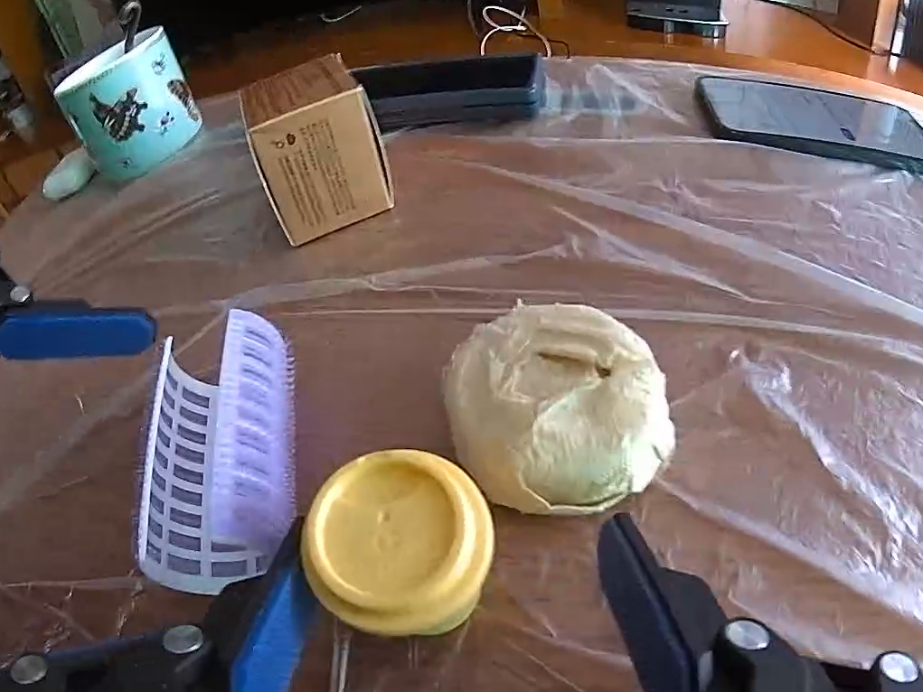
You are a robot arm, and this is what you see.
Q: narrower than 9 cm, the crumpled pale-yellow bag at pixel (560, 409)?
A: yes
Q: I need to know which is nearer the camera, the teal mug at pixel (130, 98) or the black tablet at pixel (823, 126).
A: the black tablet
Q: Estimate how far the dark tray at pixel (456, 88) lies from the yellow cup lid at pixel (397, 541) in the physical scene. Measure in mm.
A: 227 mm
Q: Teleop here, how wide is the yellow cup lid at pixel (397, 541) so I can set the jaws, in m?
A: 0.036 m
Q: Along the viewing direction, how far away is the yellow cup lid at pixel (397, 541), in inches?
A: 3.8 in
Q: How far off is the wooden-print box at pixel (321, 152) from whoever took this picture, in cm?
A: 18.8 cm
